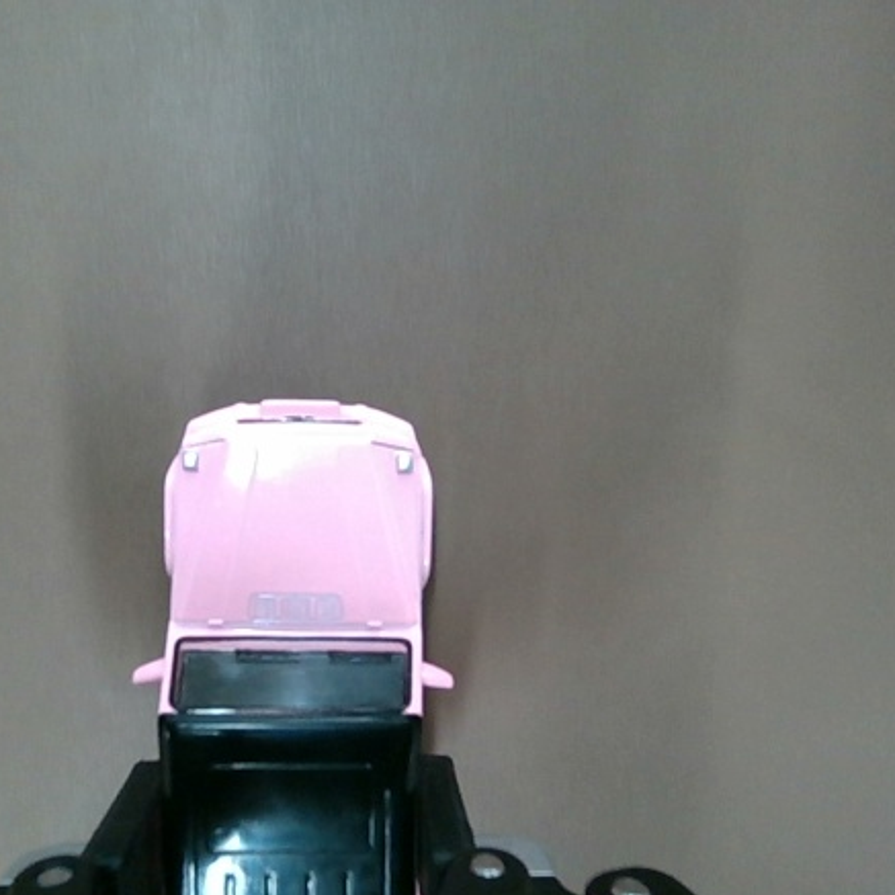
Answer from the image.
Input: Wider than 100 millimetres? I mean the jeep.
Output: No
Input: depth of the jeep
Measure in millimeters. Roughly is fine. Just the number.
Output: 144
